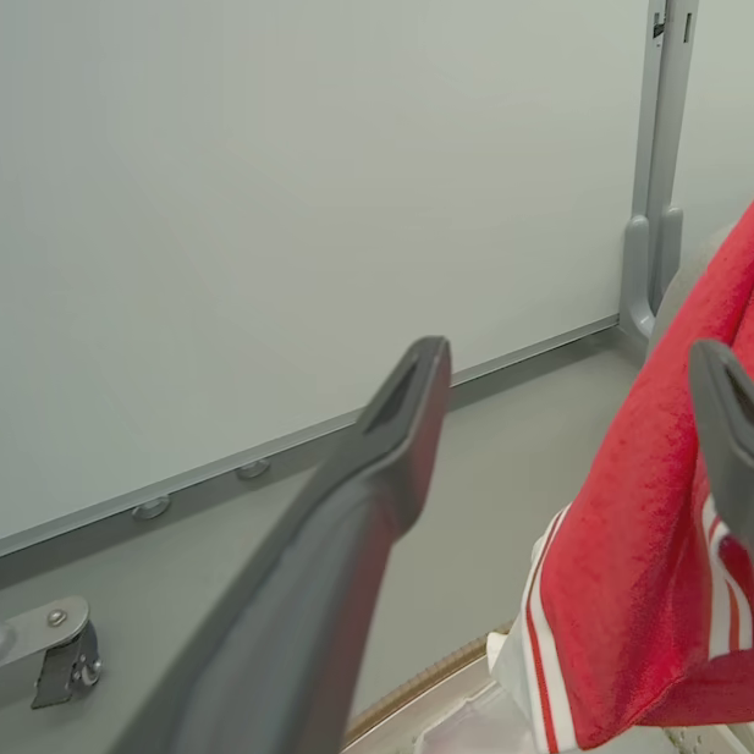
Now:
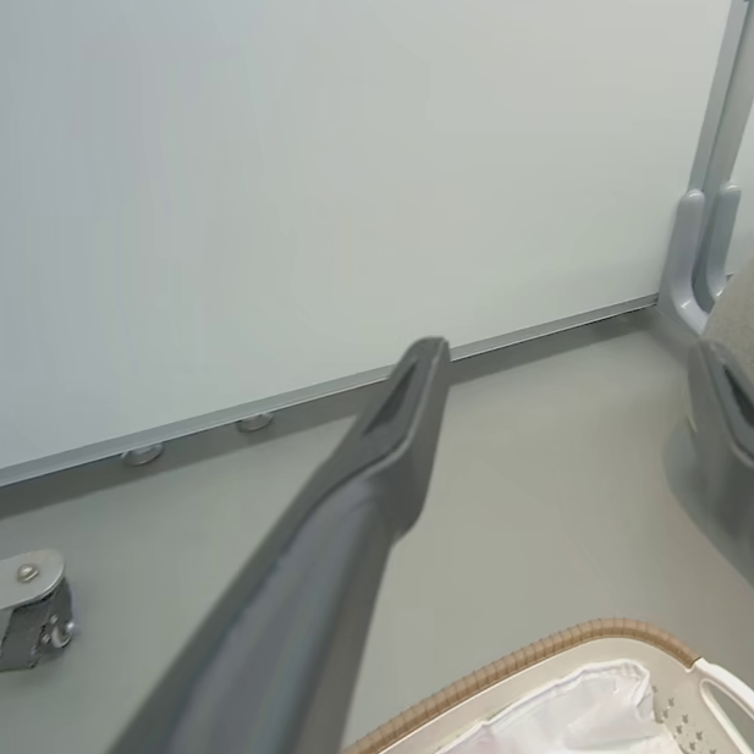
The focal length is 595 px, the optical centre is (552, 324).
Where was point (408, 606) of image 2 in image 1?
[404, 619]
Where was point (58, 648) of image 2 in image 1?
[88, 685]
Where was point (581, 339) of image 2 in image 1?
[553, 362]
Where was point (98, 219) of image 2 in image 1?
[99, 296]
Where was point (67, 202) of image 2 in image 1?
[72, 284]
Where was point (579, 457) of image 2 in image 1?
[556, 470]
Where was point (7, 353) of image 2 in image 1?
[27, 423]
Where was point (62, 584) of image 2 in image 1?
[88, 627]
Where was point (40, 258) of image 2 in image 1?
[51, 335]
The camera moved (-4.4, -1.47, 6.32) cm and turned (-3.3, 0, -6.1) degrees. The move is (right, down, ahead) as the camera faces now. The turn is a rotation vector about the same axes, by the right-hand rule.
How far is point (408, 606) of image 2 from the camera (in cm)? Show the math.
In image 1: (404, 619)
Lens distortion: small
Corrected for the turn = (404, 619) rotated by (3.3, 0, 6.1) degrees = (380, 561)
Disparity in y = 561 - 606 = -45 px
Pixels from centre = 561 - 324 = 237 px
Depth = (focal length · move down - pixels from centre · move ahead) / disparity = (595 · (-1.47) - 237 · 6.32) / (-45) = (-874.65 - 1497.84) / (-45) = -2372.49 / (-45) = 52.7 cm
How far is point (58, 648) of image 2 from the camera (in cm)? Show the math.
In image 1: (88, 685)
Lens distortion: too large to triangulate
Depth ≈ 45.4 cm
